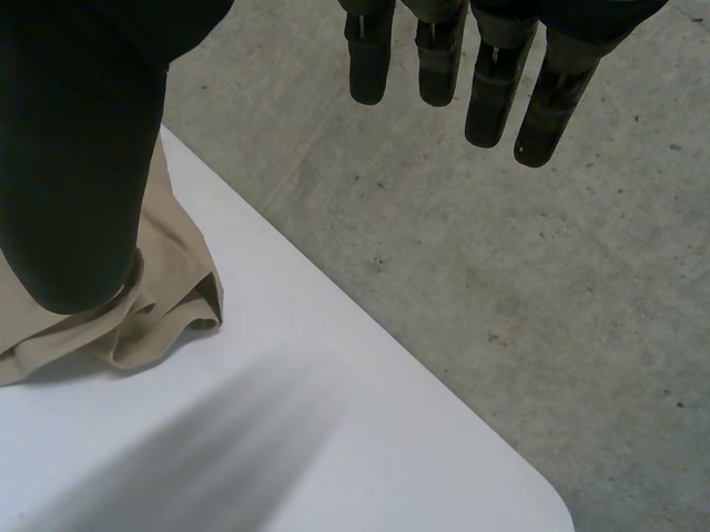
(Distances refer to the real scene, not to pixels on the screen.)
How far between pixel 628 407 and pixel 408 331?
1.052 ft

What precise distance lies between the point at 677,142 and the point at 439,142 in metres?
0.29

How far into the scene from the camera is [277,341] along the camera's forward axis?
18.47 inches

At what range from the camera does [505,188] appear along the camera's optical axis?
61.2 cm

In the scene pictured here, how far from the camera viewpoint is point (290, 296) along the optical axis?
575mm

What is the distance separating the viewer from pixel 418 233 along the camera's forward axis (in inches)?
25.94

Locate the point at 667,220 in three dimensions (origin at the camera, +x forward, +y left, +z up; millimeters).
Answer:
(555, -406, 55)

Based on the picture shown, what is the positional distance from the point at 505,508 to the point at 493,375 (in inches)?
7.52

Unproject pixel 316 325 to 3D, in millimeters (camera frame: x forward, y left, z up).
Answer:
(558, 44, -80)

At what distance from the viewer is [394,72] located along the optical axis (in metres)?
0.64

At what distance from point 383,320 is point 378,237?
13.2 cm

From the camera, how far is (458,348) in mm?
665

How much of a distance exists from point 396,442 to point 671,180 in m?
0.47

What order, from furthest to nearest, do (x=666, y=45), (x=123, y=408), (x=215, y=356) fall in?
(x=666, y=45), (x=215, y=356), (x=123, y=408)

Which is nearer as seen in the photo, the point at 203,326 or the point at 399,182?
the point at 203,326

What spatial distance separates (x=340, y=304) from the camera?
65.8 cm

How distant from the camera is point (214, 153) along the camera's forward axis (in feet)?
2.46

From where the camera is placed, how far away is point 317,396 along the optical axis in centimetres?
43.7

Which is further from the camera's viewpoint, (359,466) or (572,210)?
(572,210)

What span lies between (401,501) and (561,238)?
0.40 m

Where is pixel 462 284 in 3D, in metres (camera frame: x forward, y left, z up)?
(0.650, -0.165, -0.033)

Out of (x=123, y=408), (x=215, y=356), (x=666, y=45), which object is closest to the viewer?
(x=123, y=408)
